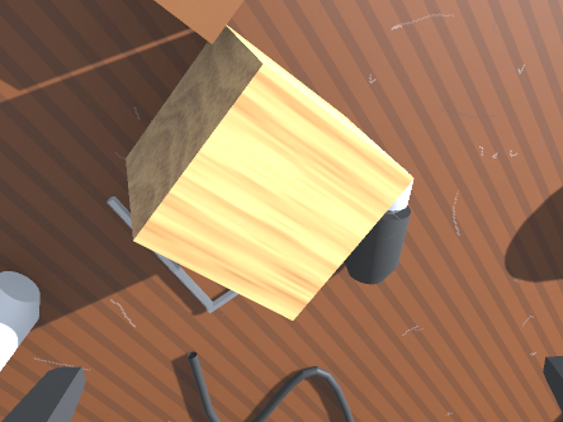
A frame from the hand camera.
the hex key at (176,268) distance from point (408,285) (centimeters) = 10
the cube at (256,179) distance from the plug at (382,243) (centimeters) = 7
point (116,32) distance from point (548,81) (centimeters) = 15
point (175,190) distance from point (142,176) (centimeters) = 3
